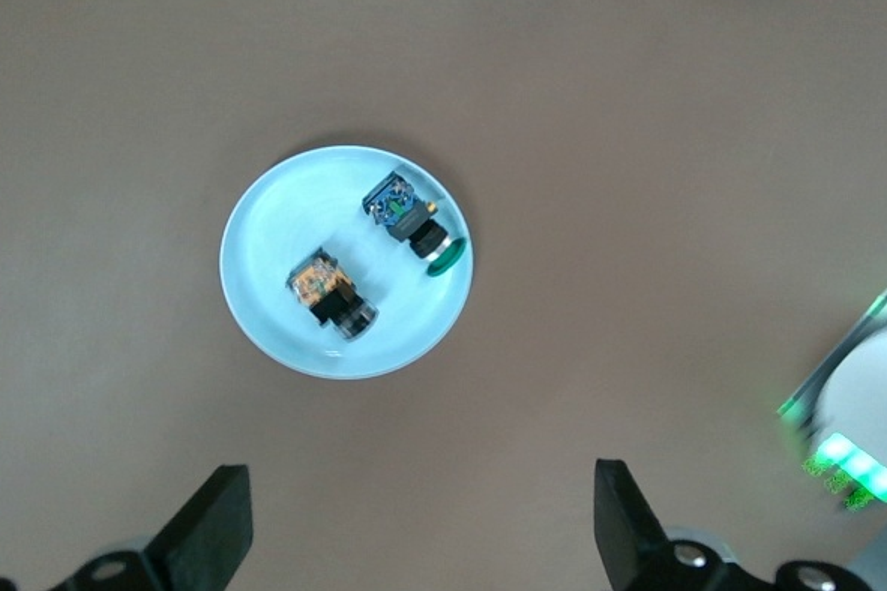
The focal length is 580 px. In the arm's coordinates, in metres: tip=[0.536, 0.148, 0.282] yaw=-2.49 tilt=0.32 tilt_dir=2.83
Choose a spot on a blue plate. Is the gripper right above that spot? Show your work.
Blue plate: pixel (264, 264)
Going straight down, the gripper lands at: (377, 215)
Gap right in the picture ~ -0.086 m
Gap up in the picture ~ -0.040 m
Picture right, in the arm's axes = (cos(yaw), sin(yaw)) = (cos(-2.49), sin(-2.49)) = (-0.795, -0.606)
Picture up, in the arm's axes = (-sin(yaw), cos(yaw)) = (0.606, -0.795)
Move = gap right * picture right + gap up * picture up = -0.086 * (-0.795, -0.606) + (-0.040) * (0.606, -0.795) = (0.044, 0.084) m
Target = tip + move = (0.536, 0.148) + (0.044, 0.084) = (0.580, 0.232) m
Distance to move = sqrt(0.044**2 + 0.084**2) = 0.095 m
Lined up (within 0.02 m)? 0.095 >= 0.02, so no
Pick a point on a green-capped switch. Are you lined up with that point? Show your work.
Green-capped switch: pixel (414, 227)
Going straight down, the gripper lands at: (377, 215)
Gap right in the picture ~ 0.026 m
Gap up in the picture ~ -0.010 m
Picture right, in the arm's axes = (cos(yaw), sin(yaw)) = (cos(-2.49), sin(-2.49)) = (-0.795, -0.606)
Picture up, in the arm's axes = (-sin(yaw), cos(yaw)) = (0.606, -0.795)
Move = gap right * picture right + gap up * picture up = 0.026 * (-0.795, -0.606) + (-0.010) * (0.606, -0.795) = (-0.027, -0.008) m
Target = tip + move = (0.536, 0.148) + (-0.027, -0.008) = (0.509, 0.140) m
Distance to move = sqrt((-0.027)**2 + (-0.008)**2) = 0.028 m
Lined up (within 0.02 m)? 0.028 >= 0.02, so no
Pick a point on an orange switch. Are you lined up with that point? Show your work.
Orange switch: pixel (333, 297)
Going straight down, the gripper lands at: (377, 215)
Gap right in the picture ~ -0.035 m
Gap up in the picture ~ -0.060 m
Picture right, in the arm's axes = (cos(yaw), sin(yaw)) = (cos(-2.49), sin(-2.49)) = (-0.795, -0.606)
Picture up, in the arm's axes = (-sin(yaw), cos(yaw)) = (0.606, -0.795)
Move = gap right * picture right + gap up * picture up = -0.035 * (-0.795, -0.606) + (-0.060) * (0.606, -0.795) = (-0.009, 0.069) m
Target = tip + move = (0.536, 0.148) + (-0.009, 0.069) = (0.527, 0.217) m
Distance to move = sqrt((-0.009)**2 + 0.069**2) = 0.070 m
Lined up (within 0.02 m)? 0.070 >= 0.02, so no
